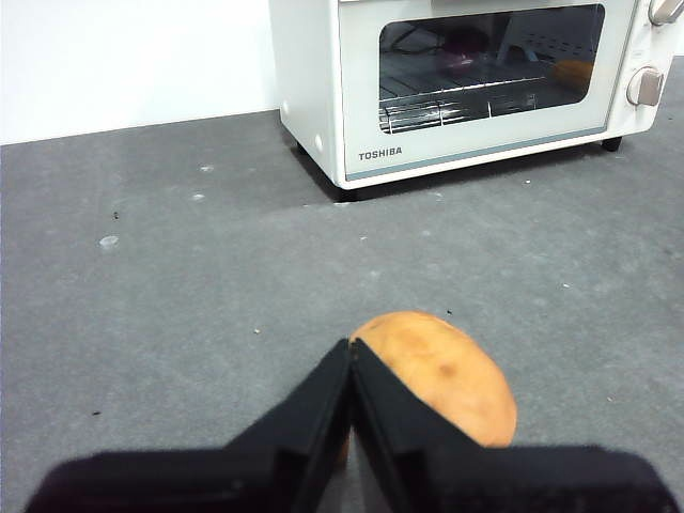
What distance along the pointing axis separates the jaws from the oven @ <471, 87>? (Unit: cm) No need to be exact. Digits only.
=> 36
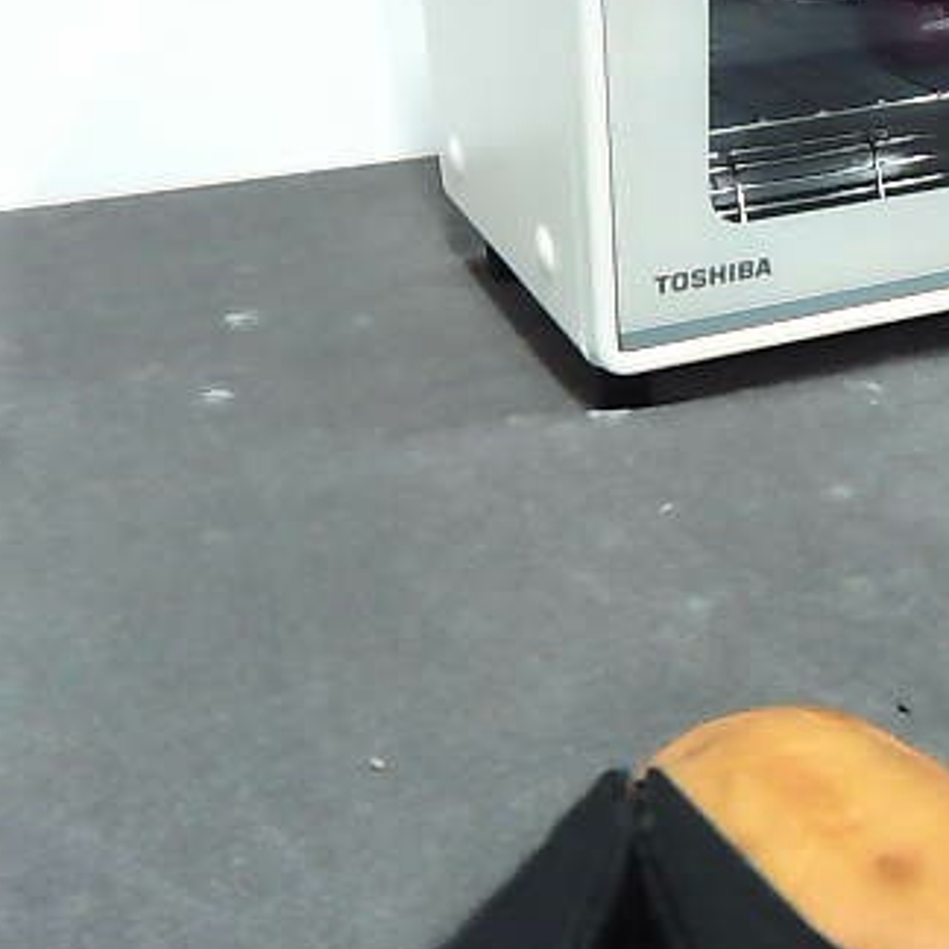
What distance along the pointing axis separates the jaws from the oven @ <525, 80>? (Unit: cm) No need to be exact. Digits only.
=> 35
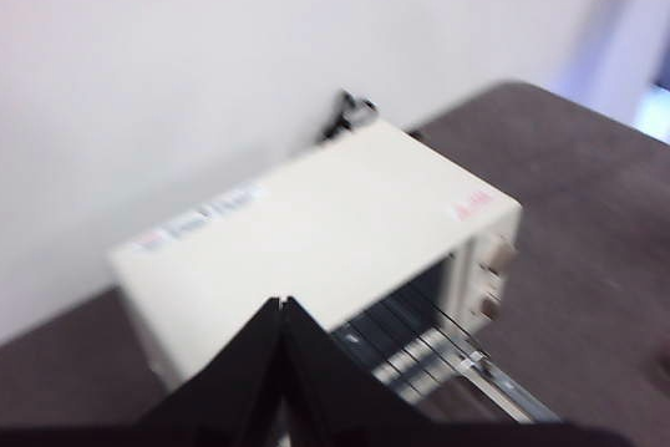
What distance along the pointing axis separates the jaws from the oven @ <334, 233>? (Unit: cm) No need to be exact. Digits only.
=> 39
